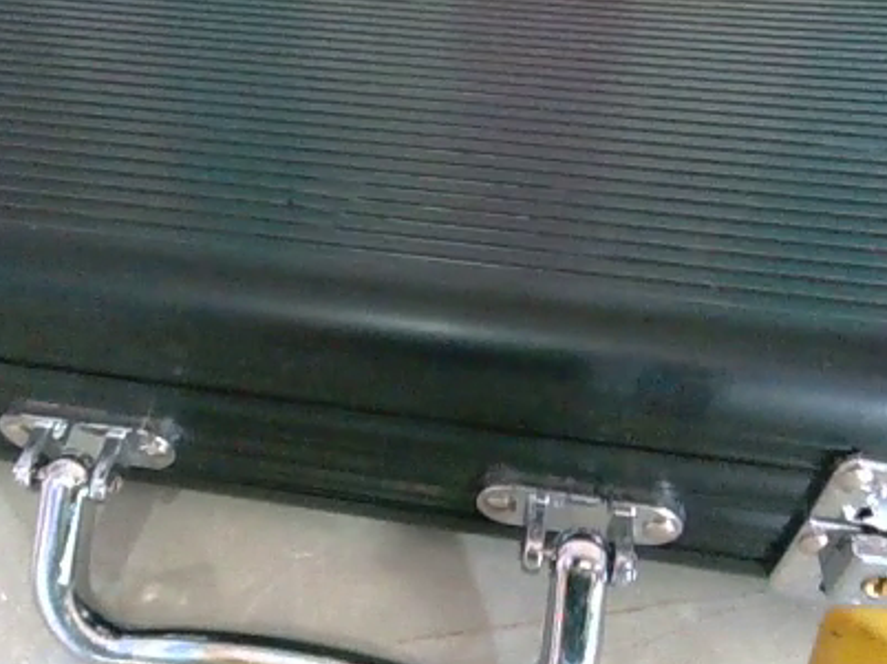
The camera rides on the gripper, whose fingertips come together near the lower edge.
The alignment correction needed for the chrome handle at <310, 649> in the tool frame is 0.010 m left and 0.048 m down.
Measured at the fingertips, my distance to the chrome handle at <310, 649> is 0.069 m.
